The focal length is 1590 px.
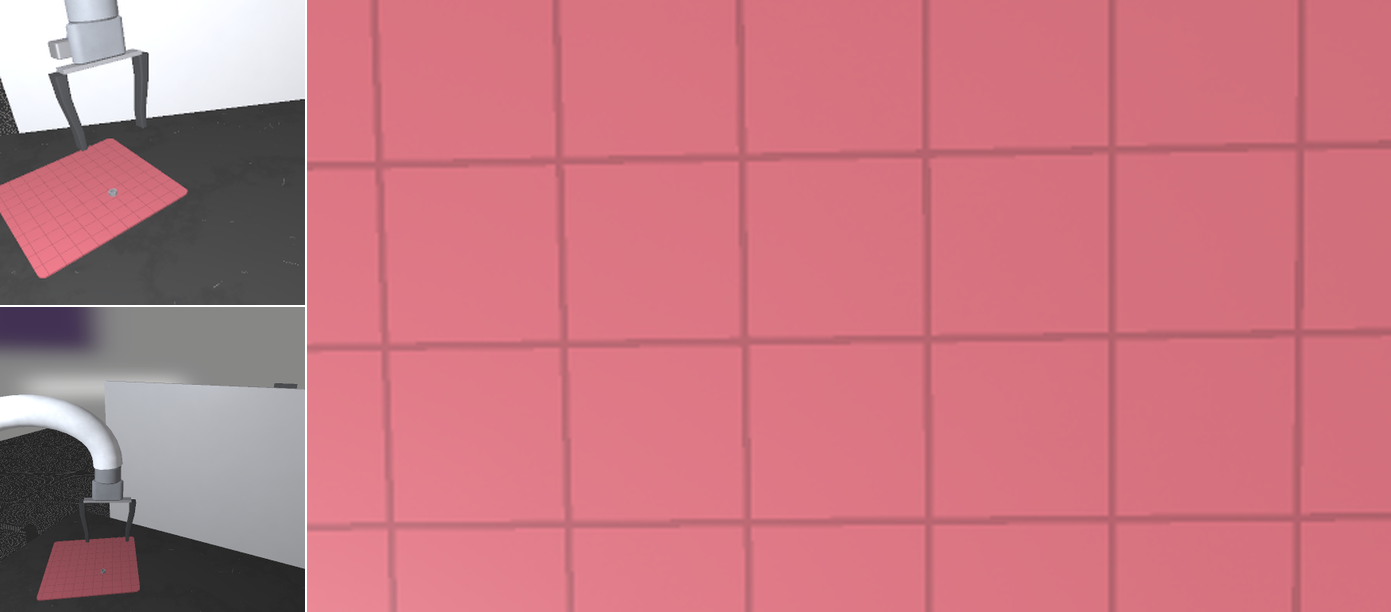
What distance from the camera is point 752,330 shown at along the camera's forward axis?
0.724 feet

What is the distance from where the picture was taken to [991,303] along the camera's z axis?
0.221 meters

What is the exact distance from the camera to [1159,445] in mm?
221

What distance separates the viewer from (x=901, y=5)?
22.2cm

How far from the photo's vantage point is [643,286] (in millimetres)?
221

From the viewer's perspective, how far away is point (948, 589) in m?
0.220
